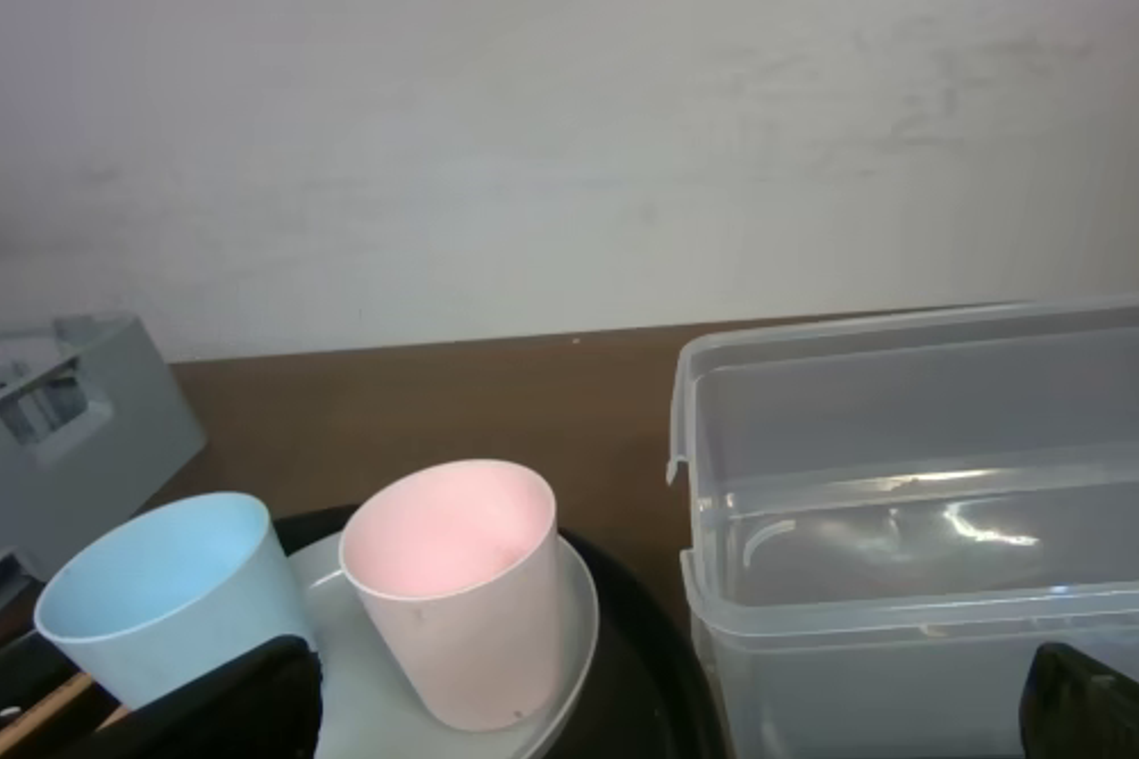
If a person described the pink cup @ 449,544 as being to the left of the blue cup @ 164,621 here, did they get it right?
No.

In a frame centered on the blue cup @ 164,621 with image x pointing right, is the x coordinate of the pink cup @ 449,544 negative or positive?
Positive.

